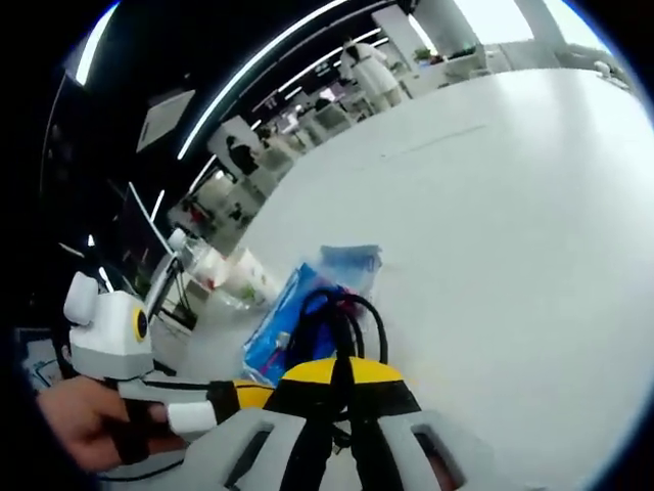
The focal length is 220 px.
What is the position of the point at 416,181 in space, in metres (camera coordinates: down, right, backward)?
(-0.110, 0.120, -0.298)

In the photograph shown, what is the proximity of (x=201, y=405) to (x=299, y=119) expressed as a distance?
366.3 centimetres

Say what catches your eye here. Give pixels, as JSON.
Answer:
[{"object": "cable", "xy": [332, 307]}]

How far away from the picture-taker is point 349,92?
2.556 metres

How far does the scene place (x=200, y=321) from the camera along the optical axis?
453 millimetres

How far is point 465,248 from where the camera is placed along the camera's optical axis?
7.06 inches

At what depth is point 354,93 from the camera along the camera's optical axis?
2557 millimetres

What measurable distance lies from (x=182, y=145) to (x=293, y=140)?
2.431m

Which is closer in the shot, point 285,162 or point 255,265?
point 255,265

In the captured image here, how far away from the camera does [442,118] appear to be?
409 mm

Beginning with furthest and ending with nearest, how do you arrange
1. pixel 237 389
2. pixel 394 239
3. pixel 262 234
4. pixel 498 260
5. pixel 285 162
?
1. pixel 285 162
2. pixel 262 234
3. pixel 394 239
4. pixel 498 260
5. pixel 237 389

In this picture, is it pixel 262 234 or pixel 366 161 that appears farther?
pixel 262 234

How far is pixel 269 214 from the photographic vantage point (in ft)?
2.130

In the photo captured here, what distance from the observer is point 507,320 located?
116 mm

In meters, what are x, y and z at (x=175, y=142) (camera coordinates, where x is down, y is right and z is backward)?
(-2.310, -3.343, -3.085)

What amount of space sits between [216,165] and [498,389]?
4.951m

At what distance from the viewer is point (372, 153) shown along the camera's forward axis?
0.482 metres

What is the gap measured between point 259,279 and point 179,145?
189.21 inches
